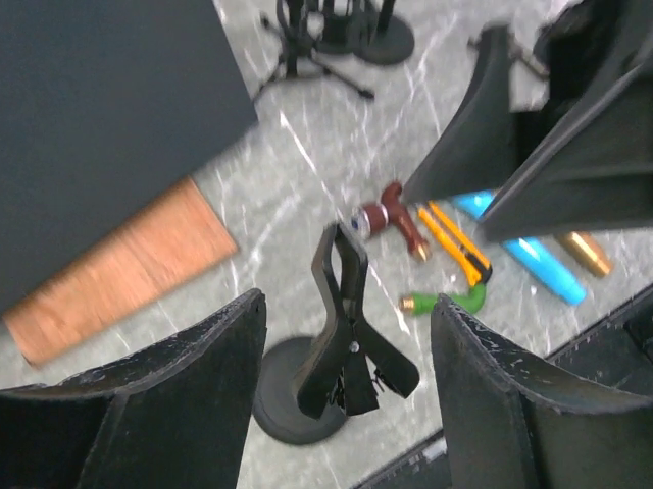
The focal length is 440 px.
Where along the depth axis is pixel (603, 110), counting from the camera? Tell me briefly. Maybe 15.9 centimetres.
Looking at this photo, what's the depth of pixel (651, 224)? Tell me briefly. Depth: 16.5 centimetres.
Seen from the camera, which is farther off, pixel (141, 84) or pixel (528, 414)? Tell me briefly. That's pixel (141, 84).
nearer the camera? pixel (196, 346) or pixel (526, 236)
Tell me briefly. I'd say pixel (196, 346).
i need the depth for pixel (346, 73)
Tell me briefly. About 62.5 centimetres.
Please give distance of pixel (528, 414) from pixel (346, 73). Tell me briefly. About 62.5 centimetres.
